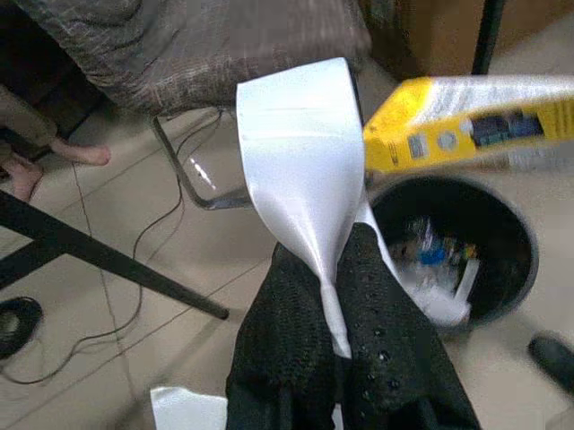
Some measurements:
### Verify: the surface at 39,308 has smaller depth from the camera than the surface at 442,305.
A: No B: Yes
A

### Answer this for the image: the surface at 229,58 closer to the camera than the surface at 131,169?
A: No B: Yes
B

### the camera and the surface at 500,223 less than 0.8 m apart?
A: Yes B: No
A

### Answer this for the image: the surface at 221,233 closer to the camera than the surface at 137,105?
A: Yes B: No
B

